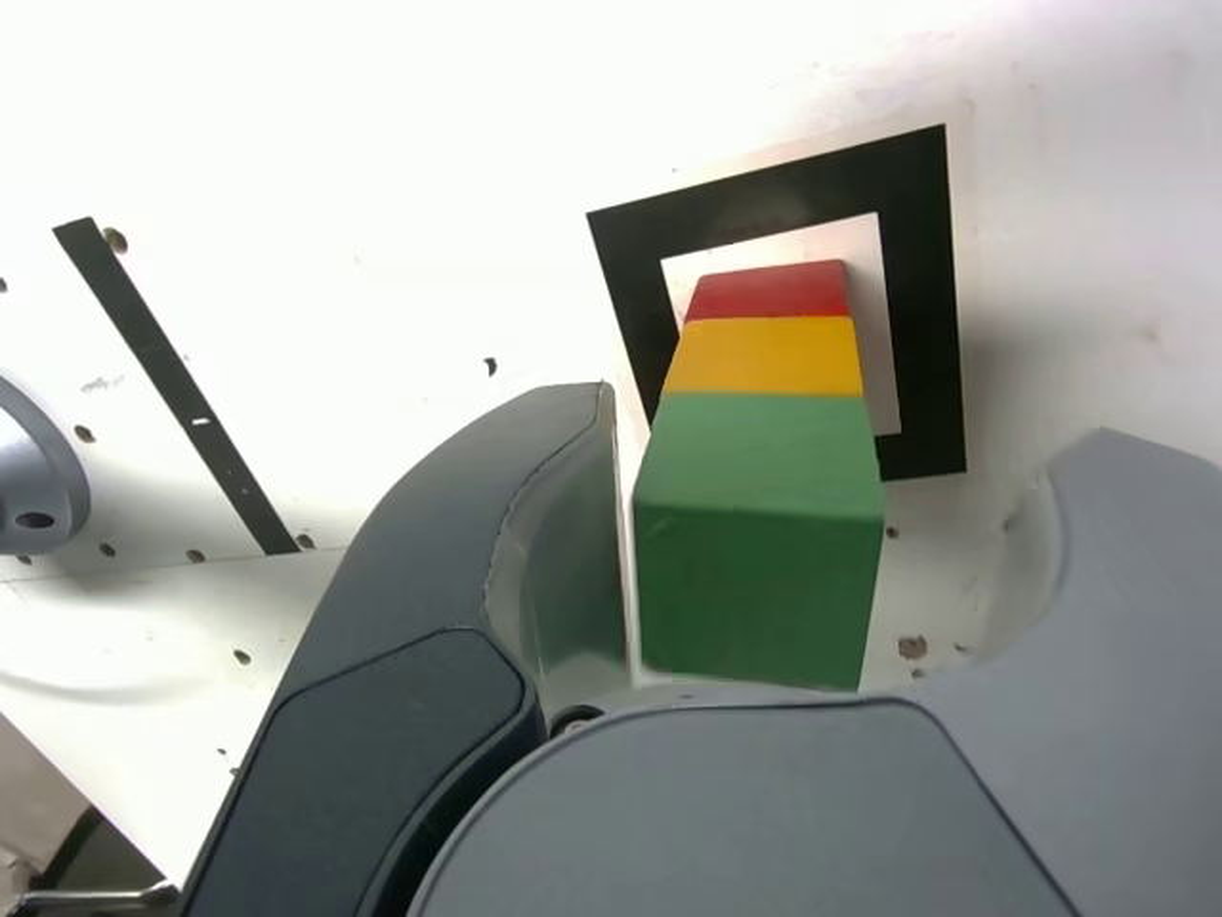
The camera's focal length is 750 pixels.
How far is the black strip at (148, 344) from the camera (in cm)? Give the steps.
True size ≈ 14.8 cm
Endpoints: (72, 224), (281, 553)
Size in the image = √((281 - 72)² + (553 - 224)²) = 390 px
Depth = focal length · true size / size in the image = 750 · 14.8 / 390 = 28.5 cm
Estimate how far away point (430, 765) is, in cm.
6.3
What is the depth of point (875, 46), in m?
0.180
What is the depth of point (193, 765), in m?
0.454
